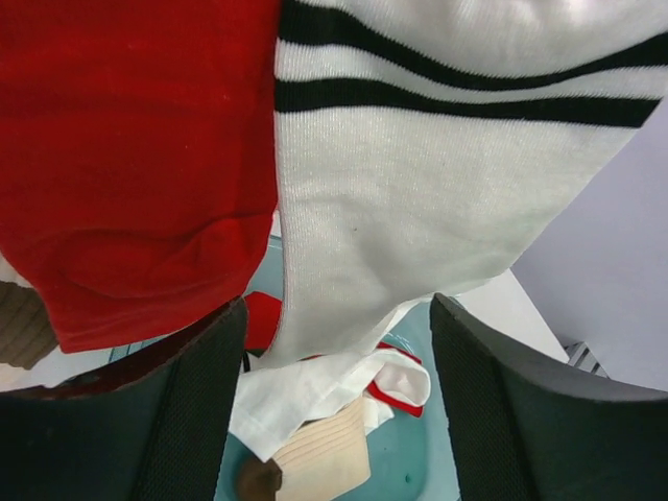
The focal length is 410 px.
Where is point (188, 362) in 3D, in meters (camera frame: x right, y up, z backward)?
(-0.034, -0.025, -0.091)

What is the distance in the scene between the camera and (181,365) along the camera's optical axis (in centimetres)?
8.7

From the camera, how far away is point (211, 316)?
0.388 ft

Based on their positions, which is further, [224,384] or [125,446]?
[224,384]

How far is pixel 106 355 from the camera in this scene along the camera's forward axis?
33.7 centimetres

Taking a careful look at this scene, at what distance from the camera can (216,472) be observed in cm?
11.2

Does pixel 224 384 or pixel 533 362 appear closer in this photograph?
pixel 533 362

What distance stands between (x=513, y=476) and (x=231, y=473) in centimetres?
32.0

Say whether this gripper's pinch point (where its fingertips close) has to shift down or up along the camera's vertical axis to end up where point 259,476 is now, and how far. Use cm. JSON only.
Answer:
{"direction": "down", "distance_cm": 16.6}

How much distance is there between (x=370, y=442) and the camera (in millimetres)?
422

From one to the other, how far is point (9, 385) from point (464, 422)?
341mm

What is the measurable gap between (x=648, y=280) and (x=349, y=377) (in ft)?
1.79

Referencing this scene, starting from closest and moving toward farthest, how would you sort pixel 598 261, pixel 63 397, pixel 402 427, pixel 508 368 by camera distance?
pixel 63 397, pixel 508 368, pixel 402 427, pixel 598 261

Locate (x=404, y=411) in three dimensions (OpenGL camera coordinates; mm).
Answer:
(73, -181, -460)

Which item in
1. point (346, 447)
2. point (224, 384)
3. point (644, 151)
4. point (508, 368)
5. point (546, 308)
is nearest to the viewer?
point (508, 368)

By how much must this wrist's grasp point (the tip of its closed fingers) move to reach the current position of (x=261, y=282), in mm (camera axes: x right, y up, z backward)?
(-79, -12, -269)

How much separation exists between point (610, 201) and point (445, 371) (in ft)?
2.17

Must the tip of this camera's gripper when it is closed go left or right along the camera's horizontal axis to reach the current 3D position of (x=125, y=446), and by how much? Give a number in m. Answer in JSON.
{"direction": "left", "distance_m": 0.033}

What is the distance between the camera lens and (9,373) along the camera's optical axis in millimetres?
301

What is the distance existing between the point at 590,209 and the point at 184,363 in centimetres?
73.0

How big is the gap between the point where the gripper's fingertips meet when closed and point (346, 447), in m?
0.28

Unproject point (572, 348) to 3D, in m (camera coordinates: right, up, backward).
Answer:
(0.414, -0.171, -0.721)

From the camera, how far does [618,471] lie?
0.05 metres

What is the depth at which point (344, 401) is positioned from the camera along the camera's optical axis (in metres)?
0.37

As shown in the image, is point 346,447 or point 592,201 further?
point 592,201

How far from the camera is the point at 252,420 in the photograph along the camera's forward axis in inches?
13.36

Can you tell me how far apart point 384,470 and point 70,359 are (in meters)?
0.31
